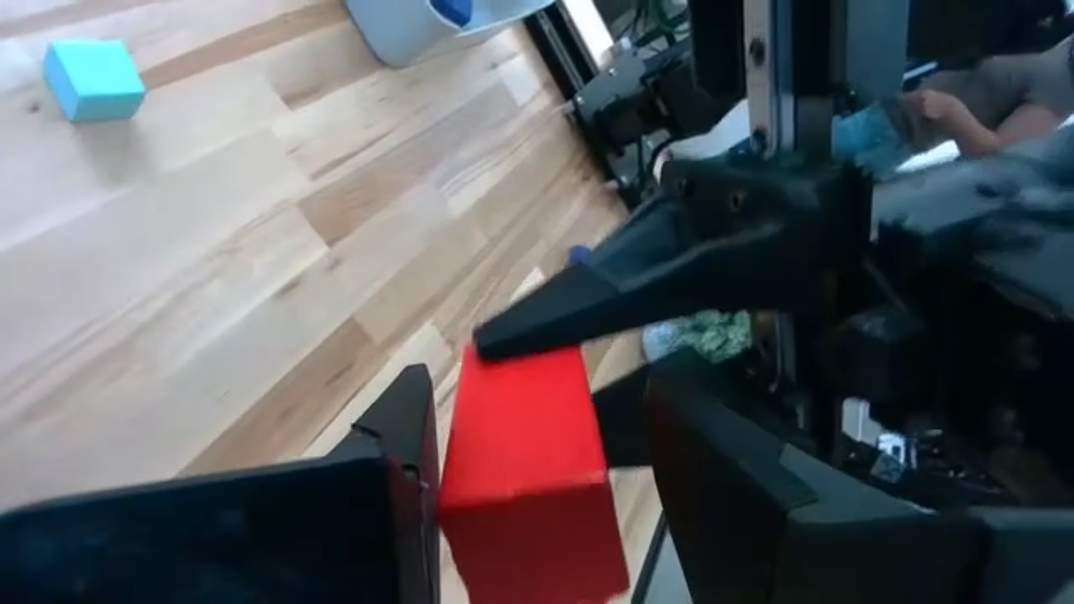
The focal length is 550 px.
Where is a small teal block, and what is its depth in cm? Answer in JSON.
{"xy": [91, 69], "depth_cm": 27.2}
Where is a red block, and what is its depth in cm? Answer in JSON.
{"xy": [527, 509], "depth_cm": 9.5}
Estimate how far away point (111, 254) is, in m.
0.285
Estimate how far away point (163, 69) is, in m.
0.321
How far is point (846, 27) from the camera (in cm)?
15.4
